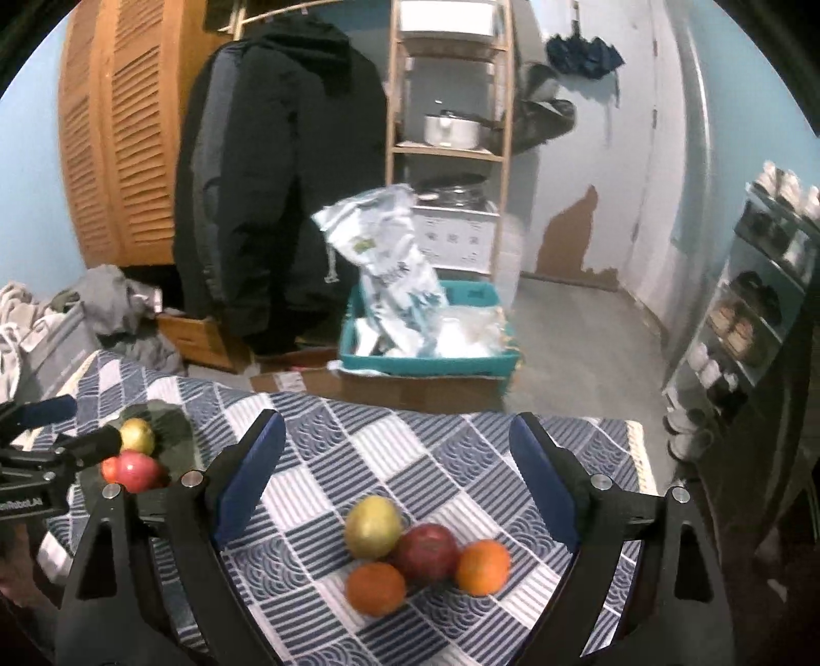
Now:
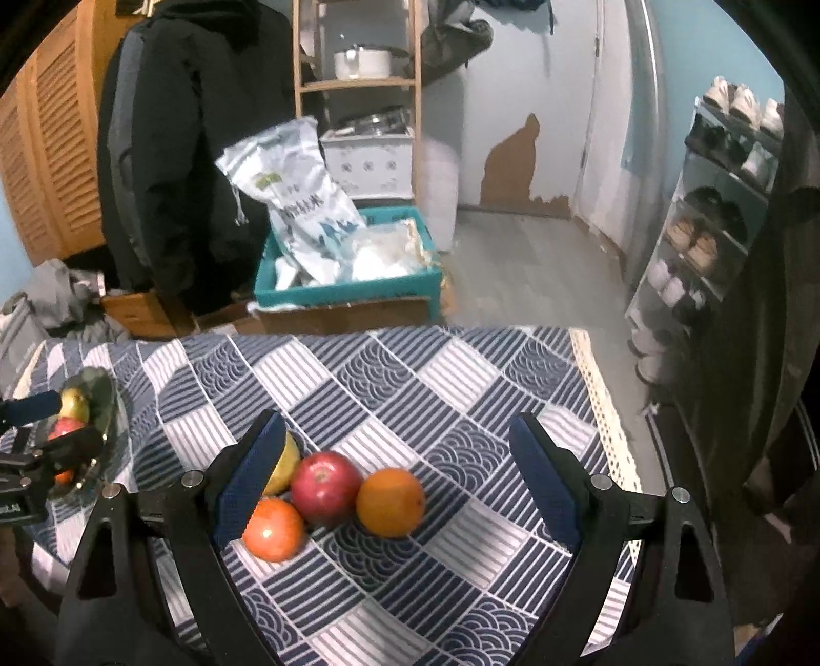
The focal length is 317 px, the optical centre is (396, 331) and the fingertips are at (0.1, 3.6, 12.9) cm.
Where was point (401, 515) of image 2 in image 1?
[490, 579]
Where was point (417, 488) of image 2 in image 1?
[506, 557]
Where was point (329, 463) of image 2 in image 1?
[436, 535]
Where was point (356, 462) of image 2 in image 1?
[450, 532]
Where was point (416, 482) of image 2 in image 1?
[507, 552]
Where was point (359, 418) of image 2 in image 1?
[451, 493]
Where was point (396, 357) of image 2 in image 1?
[486, 440]
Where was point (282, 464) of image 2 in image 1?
[373, 526]
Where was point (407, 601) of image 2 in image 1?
[483, 646]
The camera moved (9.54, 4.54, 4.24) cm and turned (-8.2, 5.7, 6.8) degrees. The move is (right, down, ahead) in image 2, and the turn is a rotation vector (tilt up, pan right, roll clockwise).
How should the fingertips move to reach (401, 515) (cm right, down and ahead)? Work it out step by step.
Same point in image 1: (490, 579)
Lens distortion: too large to triangulate
Estimated depth ~ 22.9 cm
Right of the camera ~ 0.4 cm
Down from the camera ~ 15.1 cm
From the fingertips = (right, down, depth) - fingertips = (0.4, 15.1, 22.9) - (0.1, 3.6, 12.9) = (0.3, 11.5, 10.0) cm
Would the fingertips close on that exact spot? no
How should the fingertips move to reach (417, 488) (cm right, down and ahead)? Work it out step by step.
Same point in image 1: (506, 557)
Lens distortion: too large to triangulate
Estimated depth ~ 24.8 cm
Right of the camera ~ 1.8 cm
Down from the camera ~ 13.5 cm
From the fingertips = (right, down, depth) - fingertips = (1.8, 13.5, 24.8) - (0.1, 3.6, 12.9) = (1.7, 9.9, 11.9) cm
Would the fingertips close on that exact spot? no
